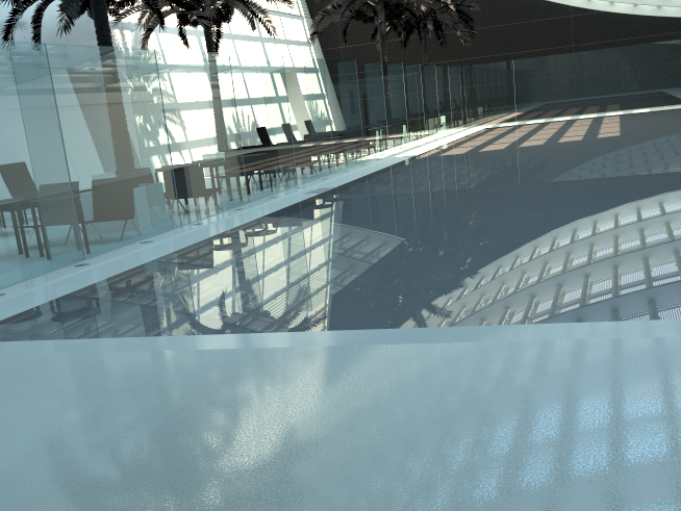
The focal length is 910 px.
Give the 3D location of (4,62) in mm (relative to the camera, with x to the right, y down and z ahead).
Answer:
(-3774, -2143, 10464)

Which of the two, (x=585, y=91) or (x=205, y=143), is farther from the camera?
(x=585, y=91)

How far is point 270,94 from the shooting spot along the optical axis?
60.5ft

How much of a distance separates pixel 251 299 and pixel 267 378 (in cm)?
278

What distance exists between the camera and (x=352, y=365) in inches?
217

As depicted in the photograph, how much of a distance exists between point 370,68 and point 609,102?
18.0 metres

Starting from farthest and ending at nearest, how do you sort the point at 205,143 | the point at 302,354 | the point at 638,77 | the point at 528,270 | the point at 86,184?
the point at 638,77, the point at 205,143, the point at 86,184, the point at 528,270, the point at 302,354

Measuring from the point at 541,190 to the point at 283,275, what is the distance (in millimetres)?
6253

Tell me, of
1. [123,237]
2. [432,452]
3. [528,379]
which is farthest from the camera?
[123,237]

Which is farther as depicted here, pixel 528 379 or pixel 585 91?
pixel 585 91

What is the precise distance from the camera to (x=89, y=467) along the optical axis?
424cm

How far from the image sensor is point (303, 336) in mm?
6530

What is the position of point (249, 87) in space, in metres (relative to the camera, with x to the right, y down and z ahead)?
(-1.71, -3.09, 17.43)

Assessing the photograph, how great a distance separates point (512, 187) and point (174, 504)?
12.1 metres

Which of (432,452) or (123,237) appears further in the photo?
(123,237)

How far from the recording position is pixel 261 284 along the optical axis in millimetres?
8837

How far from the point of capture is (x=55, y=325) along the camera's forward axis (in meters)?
7.95

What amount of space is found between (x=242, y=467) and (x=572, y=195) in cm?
1008

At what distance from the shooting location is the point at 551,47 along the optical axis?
42.0 m

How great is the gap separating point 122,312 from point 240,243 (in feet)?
13.0

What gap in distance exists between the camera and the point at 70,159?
455 inches

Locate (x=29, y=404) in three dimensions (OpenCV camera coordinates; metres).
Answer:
(-1.89, 0.90, 5.42)

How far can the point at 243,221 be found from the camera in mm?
14511
